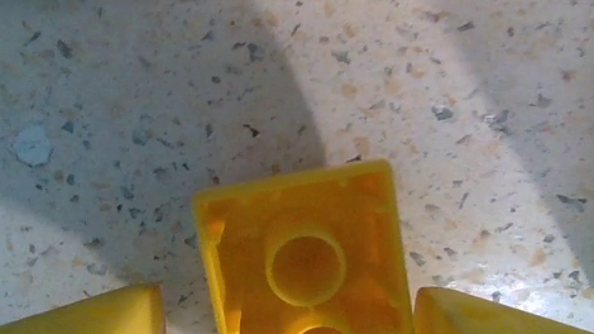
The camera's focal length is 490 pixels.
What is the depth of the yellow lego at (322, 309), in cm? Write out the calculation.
Physical span ≈ 3.3 cm
Opposite edges: (218, 324), (408, 297)
Apparent span = sqrt((408 - 218)^2 + (324 - 297)^2) = 192 px
Depth = focal length * physical span / apparent span = 490 * 3.3 / 192 = 8.4 cm
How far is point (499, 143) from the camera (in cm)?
10.1
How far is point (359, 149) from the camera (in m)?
0.10
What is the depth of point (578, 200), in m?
0.10
